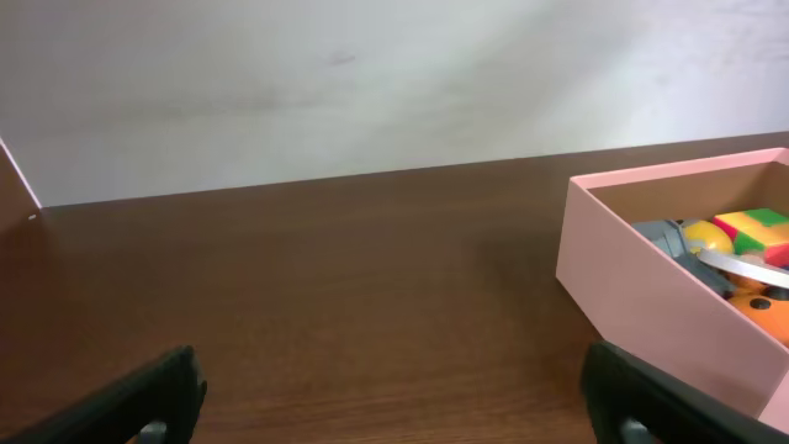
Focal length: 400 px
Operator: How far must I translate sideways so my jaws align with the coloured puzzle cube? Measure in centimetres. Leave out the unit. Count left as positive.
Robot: -29.5
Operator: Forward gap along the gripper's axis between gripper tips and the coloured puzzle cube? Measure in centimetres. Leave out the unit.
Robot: 22.0
